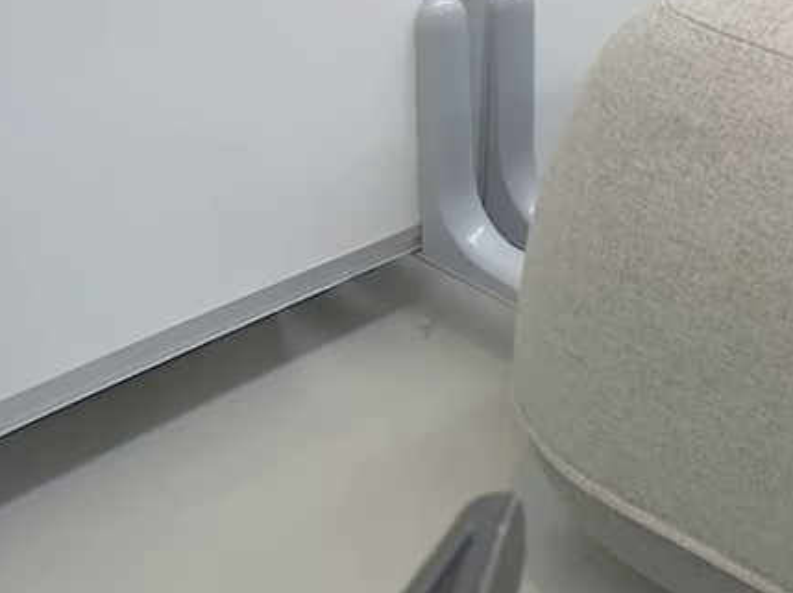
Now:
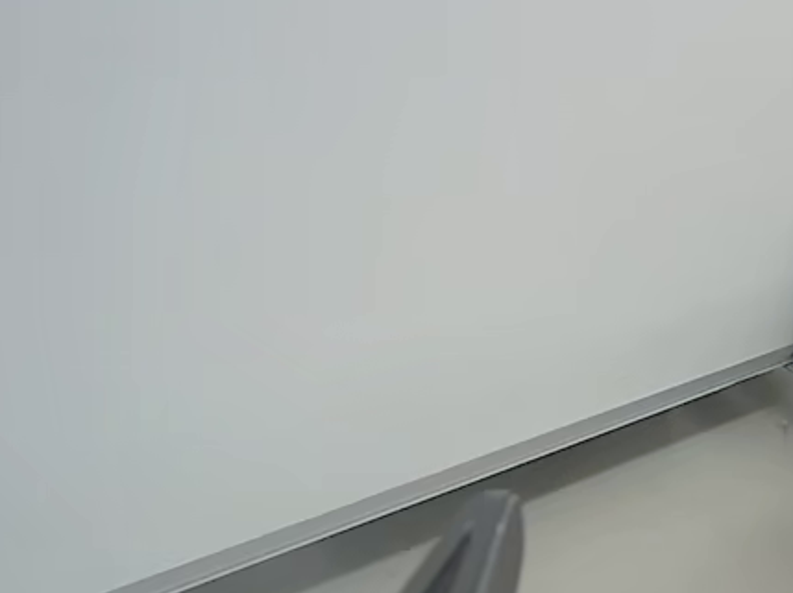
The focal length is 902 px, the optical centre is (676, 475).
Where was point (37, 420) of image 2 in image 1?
out of view
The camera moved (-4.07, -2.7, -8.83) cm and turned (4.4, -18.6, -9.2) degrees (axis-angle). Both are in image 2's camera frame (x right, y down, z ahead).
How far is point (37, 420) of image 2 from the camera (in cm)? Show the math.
Same point in image 1: out of view, so can't triangulate
Depth by eye ≈ 43.3 cm
